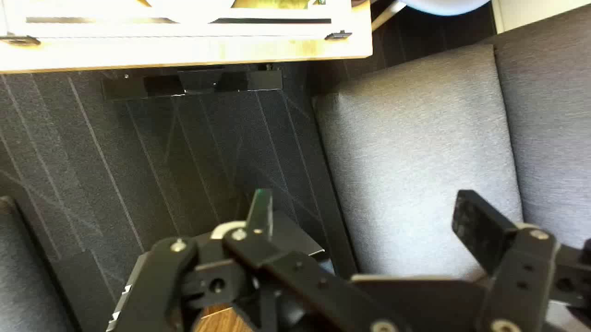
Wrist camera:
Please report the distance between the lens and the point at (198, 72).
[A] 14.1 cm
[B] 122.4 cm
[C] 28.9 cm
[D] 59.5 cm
B
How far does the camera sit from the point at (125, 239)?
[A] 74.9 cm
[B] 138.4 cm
B
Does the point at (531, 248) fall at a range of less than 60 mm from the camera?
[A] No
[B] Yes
A
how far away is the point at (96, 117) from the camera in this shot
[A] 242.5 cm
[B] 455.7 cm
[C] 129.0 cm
C
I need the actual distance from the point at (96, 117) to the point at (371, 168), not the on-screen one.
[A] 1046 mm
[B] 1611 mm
A
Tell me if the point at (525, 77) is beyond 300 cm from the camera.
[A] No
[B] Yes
A
